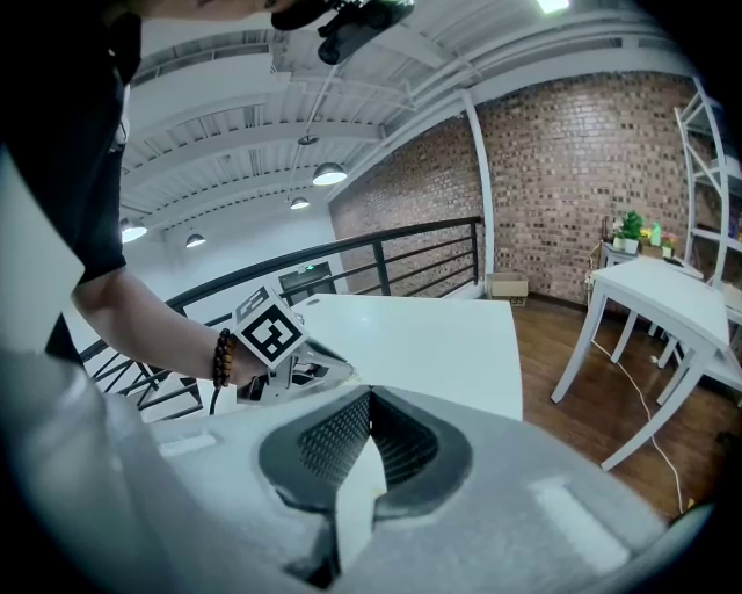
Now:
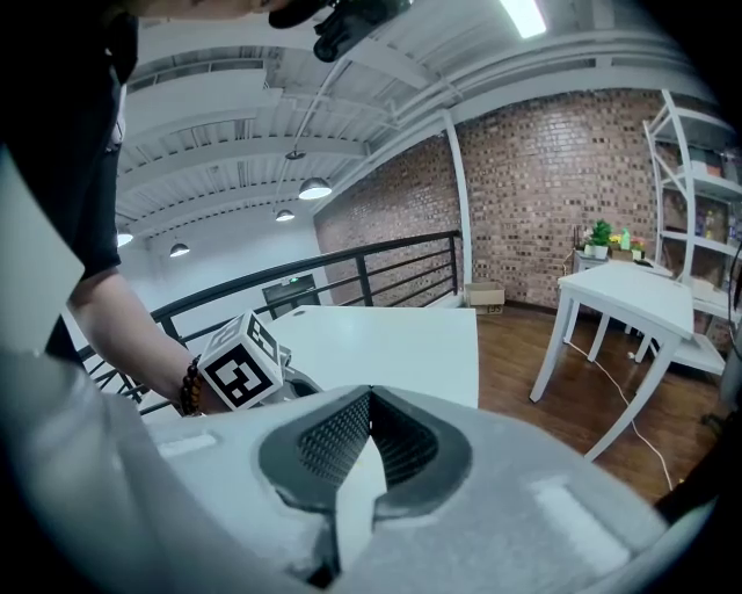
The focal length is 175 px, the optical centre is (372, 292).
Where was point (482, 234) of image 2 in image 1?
[506, 222]
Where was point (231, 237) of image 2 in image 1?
[246, 226]
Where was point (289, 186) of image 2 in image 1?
[303, 172]
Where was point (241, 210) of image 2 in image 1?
[256, 199]
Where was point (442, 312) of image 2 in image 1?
[467, 304]
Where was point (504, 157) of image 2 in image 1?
[528, 139]
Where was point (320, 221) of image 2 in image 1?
[335, 207]
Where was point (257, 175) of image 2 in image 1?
[270, 163]
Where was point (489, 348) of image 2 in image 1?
hidden
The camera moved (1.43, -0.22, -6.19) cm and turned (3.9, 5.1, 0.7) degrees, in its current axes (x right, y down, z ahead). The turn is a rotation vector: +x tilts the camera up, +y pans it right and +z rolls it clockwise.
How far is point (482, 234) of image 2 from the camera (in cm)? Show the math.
In image 1: (506, 222)
Lens distortion: too large to triangulate
Depth by eye ≈ 192.3 cm
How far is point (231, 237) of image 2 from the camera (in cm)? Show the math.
In image 1: (246, 226)
Lens distortion: too large to triangulate
Depth by eye ≈ 384.4 cm
